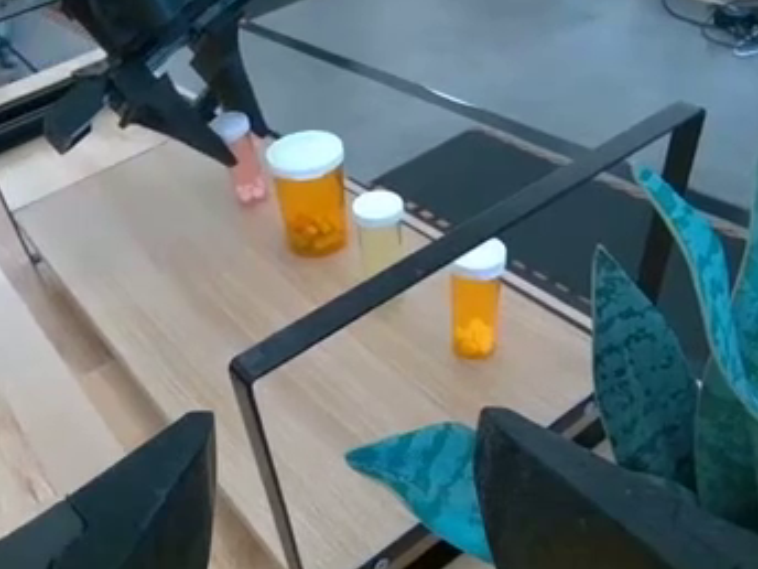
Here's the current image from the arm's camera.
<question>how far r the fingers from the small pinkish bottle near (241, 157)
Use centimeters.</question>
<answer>40.5</answer>
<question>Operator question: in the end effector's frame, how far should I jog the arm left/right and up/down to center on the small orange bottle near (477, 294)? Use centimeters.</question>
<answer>right by 8.3 / down by 5.5</answer>
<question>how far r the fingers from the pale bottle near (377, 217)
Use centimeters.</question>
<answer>28.3</answer>
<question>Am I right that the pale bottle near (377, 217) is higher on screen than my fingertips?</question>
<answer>yes</answer>
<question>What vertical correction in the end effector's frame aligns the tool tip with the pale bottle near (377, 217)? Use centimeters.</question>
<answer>down by 2.7</answer>
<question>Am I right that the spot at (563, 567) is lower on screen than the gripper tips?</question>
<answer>yes</answer>
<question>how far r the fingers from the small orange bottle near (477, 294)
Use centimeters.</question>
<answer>25.4</answer>
